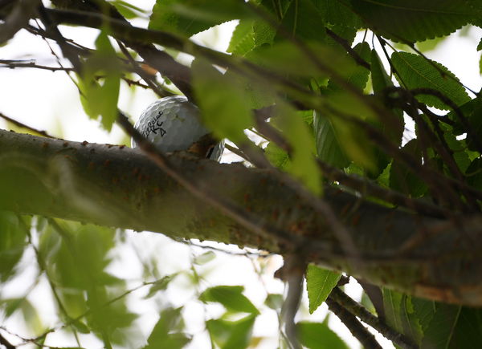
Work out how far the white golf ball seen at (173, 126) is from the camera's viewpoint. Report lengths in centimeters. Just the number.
42.2
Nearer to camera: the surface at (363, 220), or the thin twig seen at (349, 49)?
surface at (363, 220)
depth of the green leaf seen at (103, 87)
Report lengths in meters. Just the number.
0.301
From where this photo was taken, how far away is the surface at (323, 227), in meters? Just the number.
0.342
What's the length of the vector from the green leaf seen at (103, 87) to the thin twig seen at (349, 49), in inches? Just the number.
7.1
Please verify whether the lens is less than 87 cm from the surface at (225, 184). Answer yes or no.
Yes
